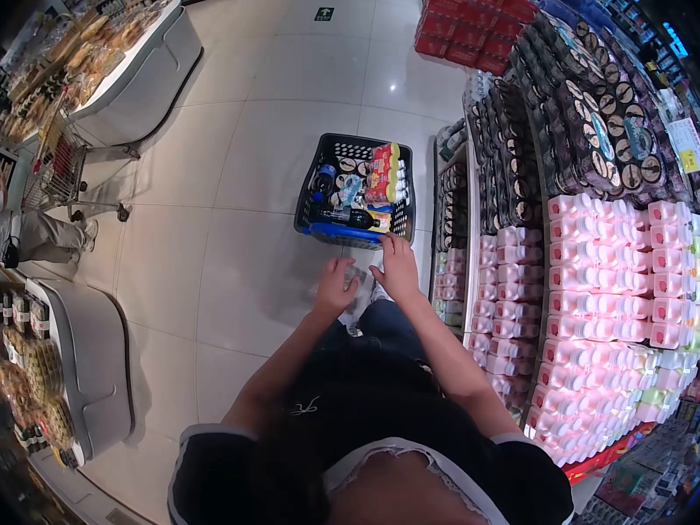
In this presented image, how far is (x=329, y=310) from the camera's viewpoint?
19.29 inches

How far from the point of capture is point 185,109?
145.4 cm

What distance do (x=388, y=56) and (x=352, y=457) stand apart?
226.4cm

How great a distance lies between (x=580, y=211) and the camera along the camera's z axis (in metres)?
0.458

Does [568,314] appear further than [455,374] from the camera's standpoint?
Yes

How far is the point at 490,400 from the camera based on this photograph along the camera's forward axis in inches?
12.58

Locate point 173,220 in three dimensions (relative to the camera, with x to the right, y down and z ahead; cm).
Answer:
(-110.1, -26.1, 139.9)

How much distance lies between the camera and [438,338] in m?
0.420

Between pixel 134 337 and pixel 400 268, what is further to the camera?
pixel 134 337

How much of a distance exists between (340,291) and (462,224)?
0.968m

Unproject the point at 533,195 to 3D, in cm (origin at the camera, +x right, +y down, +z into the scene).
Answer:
(60.5, -21.9, 71.9)

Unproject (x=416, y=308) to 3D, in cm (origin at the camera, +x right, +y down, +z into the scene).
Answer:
(11.8, 8.3, 46.7)

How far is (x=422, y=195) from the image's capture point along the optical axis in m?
1.507

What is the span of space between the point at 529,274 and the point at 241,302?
135.4 centimetres

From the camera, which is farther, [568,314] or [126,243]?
[126,243]

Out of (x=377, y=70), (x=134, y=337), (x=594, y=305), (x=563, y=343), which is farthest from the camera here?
(x=377, y=70)

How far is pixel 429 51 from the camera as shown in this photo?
1.553m

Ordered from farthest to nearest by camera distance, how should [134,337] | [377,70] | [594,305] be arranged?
1. [377,70]
2. [134,337]
3. [594,305]

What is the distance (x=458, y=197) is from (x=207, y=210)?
1.409 meters

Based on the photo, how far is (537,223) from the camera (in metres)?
0.711

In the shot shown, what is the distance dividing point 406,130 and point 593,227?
1.319m

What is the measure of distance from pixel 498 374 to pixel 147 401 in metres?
2.016

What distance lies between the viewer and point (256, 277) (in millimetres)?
1412
